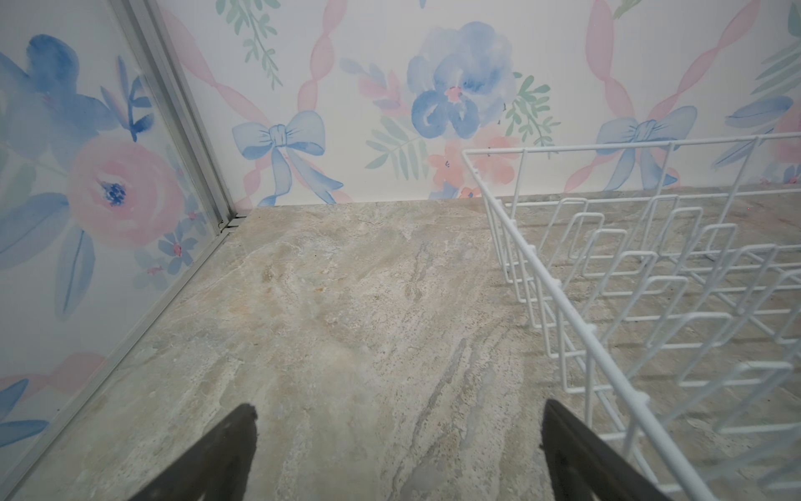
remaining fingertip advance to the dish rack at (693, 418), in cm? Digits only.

5.7

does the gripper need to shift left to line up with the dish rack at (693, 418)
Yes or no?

No.

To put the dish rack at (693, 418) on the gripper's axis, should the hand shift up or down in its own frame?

down

